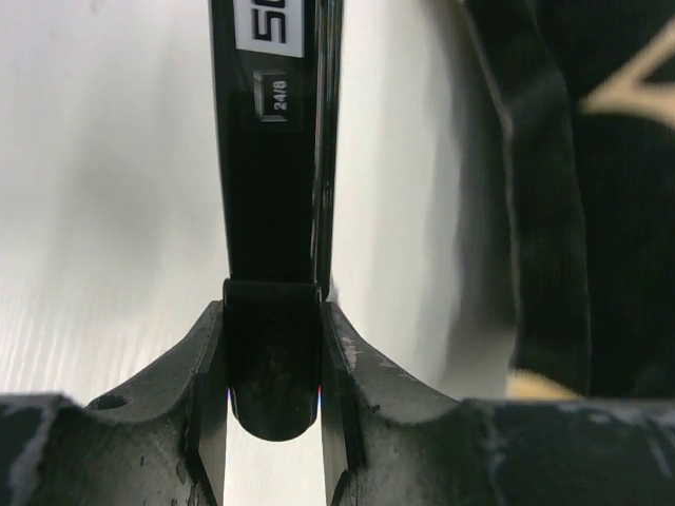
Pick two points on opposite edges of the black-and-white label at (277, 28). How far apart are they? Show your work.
True size ≈ 1.4 cm
Edge pixels: (235, 28), (303, 28)
Size in pixels = 303 - 235 = 68 px
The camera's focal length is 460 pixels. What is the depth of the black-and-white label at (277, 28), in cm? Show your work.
Depth = focal length × true size / size in pixels = 460 × 1.4 / 68 = 9.5 cm
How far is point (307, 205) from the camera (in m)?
0.112
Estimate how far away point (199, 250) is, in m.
0.247
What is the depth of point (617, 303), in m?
0.265
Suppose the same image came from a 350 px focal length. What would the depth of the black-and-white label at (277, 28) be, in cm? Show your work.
Depth = focal length × true size / size in pixels = 350 × 1.4 / 68 = 7.2 cm
